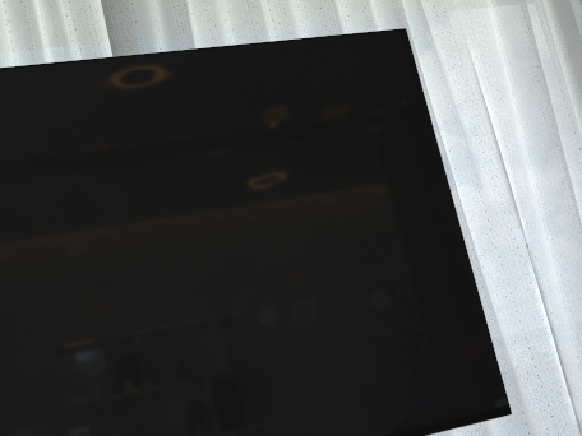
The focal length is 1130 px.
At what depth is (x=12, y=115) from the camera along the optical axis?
1.80 m

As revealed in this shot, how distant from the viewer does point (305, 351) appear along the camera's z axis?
1781mm

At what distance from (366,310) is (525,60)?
1973 mm

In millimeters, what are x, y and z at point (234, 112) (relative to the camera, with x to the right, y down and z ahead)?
(-91, -173, 1879)

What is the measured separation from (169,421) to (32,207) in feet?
1.26

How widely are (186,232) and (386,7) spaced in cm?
194

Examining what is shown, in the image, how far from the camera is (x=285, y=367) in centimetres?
177

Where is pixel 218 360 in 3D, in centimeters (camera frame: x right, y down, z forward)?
(-11, 22, 175)

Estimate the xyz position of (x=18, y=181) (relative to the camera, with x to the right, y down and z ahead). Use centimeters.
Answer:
(-41, -5, 177)

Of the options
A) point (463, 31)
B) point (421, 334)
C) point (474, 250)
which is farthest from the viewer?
point (463, 31)

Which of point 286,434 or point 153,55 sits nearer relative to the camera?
point 286,434

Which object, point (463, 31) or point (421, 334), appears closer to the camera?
point (421, 334)

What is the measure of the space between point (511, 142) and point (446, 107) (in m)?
0.23

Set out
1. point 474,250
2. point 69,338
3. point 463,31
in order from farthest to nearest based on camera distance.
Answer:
point 463,31, point 474,250, point 69,338

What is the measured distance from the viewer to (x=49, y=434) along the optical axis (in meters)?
1.67

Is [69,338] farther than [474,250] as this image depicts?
No

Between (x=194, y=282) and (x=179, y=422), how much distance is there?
22 centimetres

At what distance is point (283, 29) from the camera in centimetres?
345

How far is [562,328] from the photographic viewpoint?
3.36m

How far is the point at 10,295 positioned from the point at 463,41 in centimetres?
220

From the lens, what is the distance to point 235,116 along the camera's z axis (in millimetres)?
1878

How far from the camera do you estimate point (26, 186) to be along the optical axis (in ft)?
5.80

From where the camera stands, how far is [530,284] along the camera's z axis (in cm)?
337
